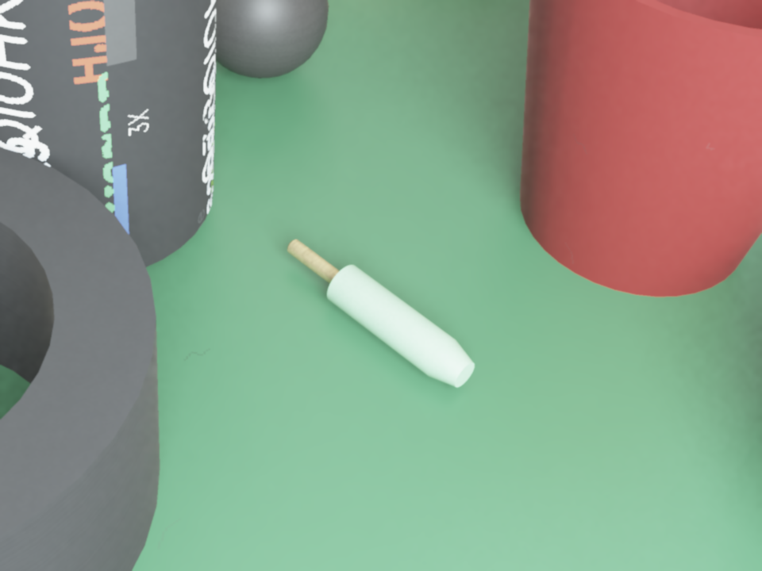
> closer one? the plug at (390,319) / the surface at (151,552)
The surface at (151,552).
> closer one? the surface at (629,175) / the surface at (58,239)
The surface at (58,239).
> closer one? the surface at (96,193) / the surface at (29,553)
The surface at (29,553).
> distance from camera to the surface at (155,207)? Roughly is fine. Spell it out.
Twenty-nine centimetres.
